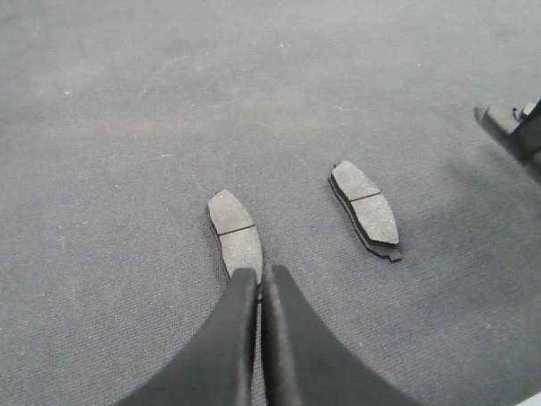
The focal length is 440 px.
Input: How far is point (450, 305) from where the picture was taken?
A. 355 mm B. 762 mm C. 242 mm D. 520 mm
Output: A. 355 mm
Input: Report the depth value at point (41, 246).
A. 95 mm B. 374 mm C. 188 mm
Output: B. 374 mm
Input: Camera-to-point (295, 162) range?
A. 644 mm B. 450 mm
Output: B. 450 mm
